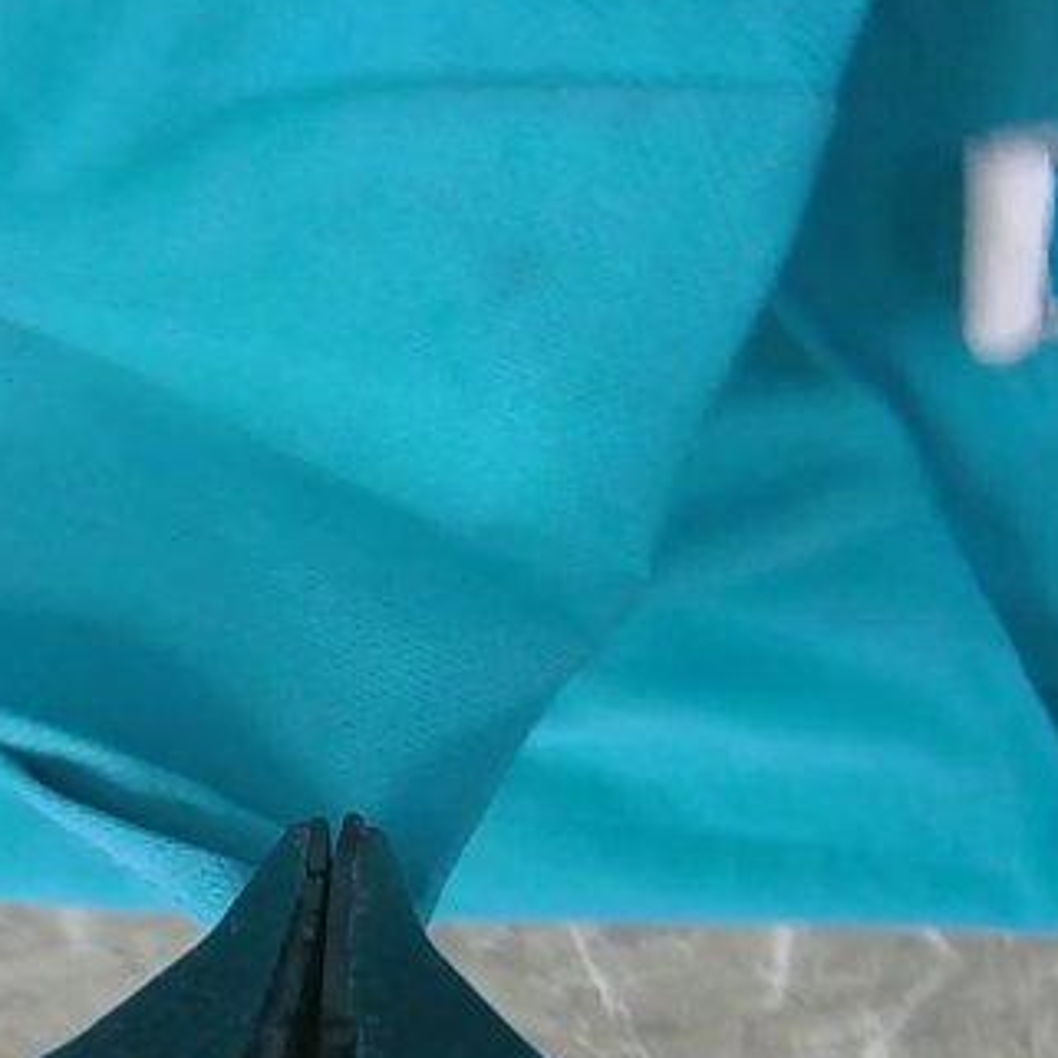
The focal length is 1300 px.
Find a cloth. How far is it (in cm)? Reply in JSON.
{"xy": [291, 337], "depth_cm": 20.7}
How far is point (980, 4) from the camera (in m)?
0.168
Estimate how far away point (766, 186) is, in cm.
17.2
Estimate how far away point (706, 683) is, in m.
0.218
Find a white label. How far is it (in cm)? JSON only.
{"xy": [1013, 235], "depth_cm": 17.4}
